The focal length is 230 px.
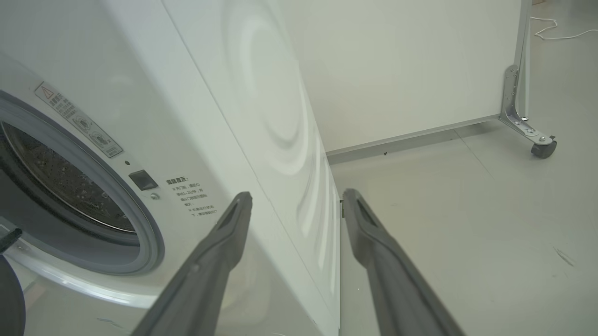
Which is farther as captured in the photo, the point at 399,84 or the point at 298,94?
the point at 399,84

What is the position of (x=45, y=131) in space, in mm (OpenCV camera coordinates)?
(-253, -36, 218)

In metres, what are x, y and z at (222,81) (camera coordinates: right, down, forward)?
(-0.075, -0.086, 0.230)

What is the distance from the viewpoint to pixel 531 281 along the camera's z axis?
0.428 metres

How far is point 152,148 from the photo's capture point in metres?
0.192

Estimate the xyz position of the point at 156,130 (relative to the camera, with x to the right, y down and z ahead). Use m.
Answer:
(-0.112, -0.029, 0.181)

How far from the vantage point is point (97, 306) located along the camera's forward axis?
46.8 centimetres

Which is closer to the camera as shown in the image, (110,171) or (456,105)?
(110,171)

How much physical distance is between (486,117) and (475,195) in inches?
12.80

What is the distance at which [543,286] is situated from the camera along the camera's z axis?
0.413 meters

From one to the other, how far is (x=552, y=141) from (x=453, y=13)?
1.522 feet

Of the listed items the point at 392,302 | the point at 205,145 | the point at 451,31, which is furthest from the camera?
the point at 451,31

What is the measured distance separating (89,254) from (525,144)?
117.3cm

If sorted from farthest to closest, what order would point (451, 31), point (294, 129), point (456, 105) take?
point (456, 105) → point (451, 31) → point (294, 129)

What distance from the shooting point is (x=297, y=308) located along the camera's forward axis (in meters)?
0.321

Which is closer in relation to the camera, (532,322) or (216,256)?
(216,256)

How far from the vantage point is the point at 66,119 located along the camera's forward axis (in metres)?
0.208

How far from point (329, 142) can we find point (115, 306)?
74.8 centimetres

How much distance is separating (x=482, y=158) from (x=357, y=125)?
0.416m

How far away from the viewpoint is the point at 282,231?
30.0cm

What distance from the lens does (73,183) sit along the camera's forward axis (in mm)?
465

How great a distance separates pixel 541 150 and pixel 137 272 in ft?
3.408

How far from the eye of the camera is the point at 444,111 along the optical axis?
77.0 centimetres
